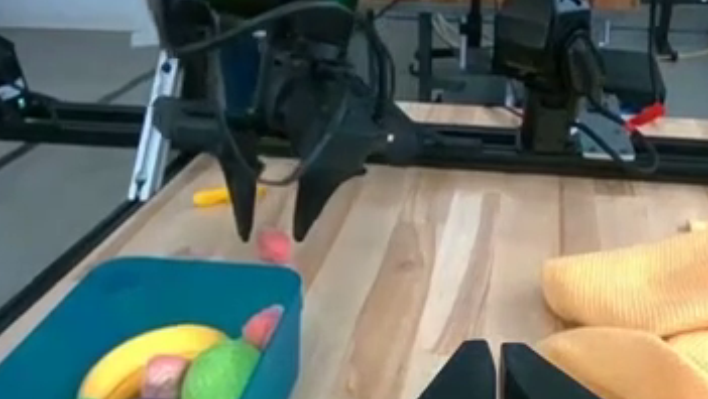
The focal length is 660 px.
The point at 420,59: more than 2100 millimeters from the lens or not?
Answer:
yep
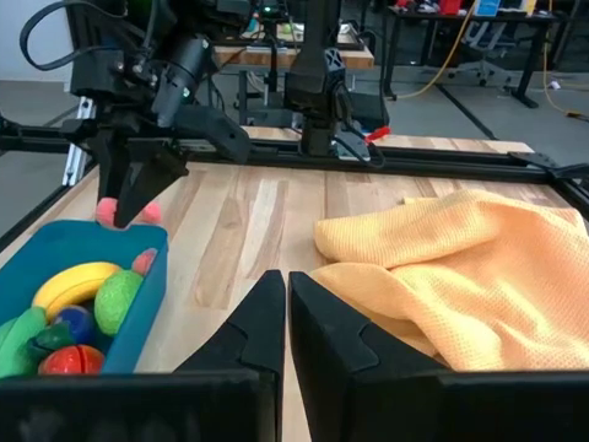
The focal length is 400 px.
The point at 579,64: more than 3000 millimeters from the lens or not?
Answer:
yep
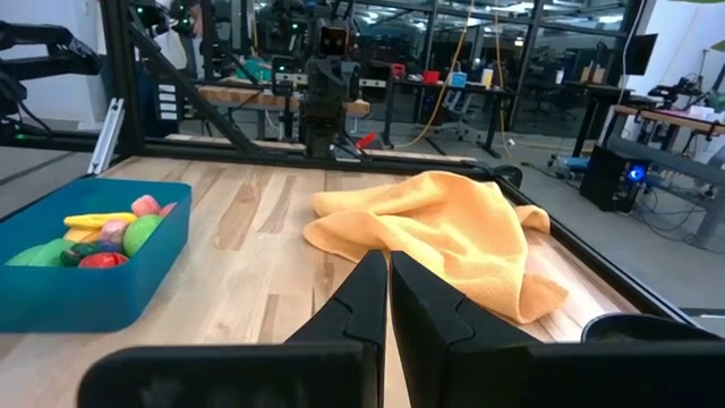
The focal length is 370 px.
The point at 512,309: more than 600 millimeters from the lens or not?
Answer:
nope
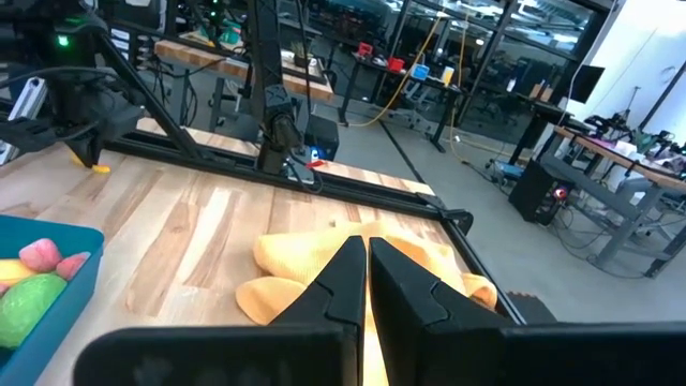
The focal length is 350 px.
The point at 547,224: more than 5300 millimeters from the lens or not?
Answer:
nope
